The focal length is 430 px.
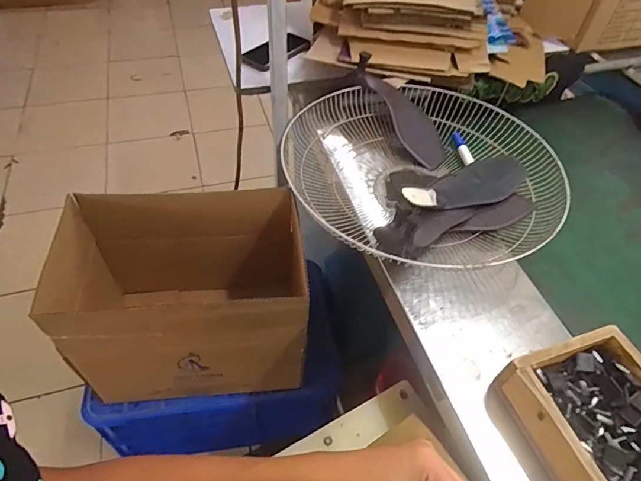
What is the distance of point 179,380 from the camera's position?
2.973 ft

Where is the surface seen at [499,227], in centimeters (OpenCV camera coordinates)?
(27.0, -2.0, 65.0)

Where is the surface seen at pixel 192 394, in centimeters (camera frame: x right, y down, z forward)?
(-28.7, 34.5, 96.4)

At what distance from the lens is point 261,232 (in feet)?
3.305

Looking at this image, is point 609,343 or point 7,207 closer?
point 609,343

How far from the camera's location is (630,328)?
0.611 m

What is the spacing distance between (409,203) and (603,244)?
0.355 m

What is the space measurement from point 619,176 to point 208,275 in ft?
3.088

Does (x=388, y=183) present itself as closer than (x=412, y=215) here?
No

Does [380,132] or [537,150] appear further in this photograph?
[380,132]

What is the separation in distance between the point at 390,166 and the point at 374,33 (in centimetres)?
33.1

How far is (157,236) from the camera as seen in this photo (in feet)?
3.231

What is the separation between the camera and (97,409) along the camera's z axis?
0.942 meters

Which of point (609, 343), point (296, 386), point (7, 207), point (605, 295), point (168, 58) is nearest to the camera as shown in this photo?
point (609, 343)

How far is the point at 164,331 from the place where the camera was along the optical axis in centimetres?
76.1

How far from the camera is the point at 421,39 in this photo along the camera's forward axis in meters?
0.881

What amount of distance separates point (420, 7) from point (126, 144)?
1602 mm

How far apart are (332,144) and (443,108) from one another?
219 mm

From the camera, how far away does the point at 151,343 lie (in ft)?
2.572

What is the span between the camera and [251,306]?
73.3 cm

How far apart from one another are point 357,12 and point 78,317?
30.01 inches

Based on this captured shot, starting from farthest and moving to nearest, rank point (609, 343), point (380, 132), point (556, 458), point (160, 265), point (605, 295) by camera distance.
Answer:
1. point (160, 265)
2. point (380, 132)
3. point (605, 295)
4. point (609, 343)
5. point (556, 458)

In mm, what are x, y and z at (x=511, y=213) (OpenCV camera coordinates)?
(294, -42, 664)
